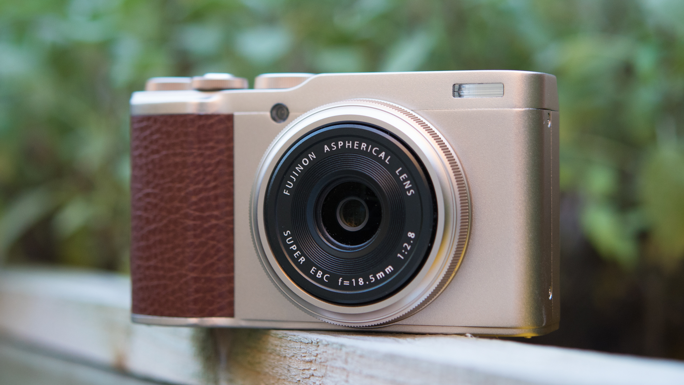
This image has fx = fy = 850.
**Question:** Depth estimate for the camera near (350, 201), please. Roughly is fine. Use a full sentence.
**Answer:** Measured from the camera, the camera near (350, 201) is 0.21 metres away.

**Question:** Estimate the distance from the camera to the silver lens ring near (444, 196). Roughly is fine. Use a full sentence.
**Answer:** The image puts the silver lens ring near (444, 196) at a depth of 0.20 metres.

**Question:** What's the depth to the brown leather grip? Roughly is fine. Use a full sentence.
**Answer:** Looking through the camera, the brown leather grip is about 0.23 metres away.

**Question:** Looking at this photo, what's the depth of the camera lens? Roughly is fine. Use a full sentence.
**Answer:** The camera is separated from the camera lens by 0.21 metres.

**Question:** What's the distance to the lens glass element from the camera position? Roughly is fine. Use a full sentence.
**Answer:** Looking through the camera, the lens glass element is about 0.21 metres away.

**Question:** Can you tell how far the point at (296, 165) is from the camera? Roughly is fine. Use a full sentence.
**Answer:** Relative to the camera, the point at (296, 165) sits at a depth of 0.21 metres.

**Question:** Compute the depth of the point at (171, 175) in camera coordinates. Roughly is fine. Use a full sentence.
**Answer:** The estimated depth of the point at (171, 175) from the camera is 0.23 metres.

**Question:** What is the true 3D distance from the brown leather grip near (182, 214) to the camera near (350, 201)? Roughly is fine. Use a full sentence.
**Answer:** As the crow flies, the brown leather grip near (182, 214) to the camera near (350, 201) is 0.05 metres.

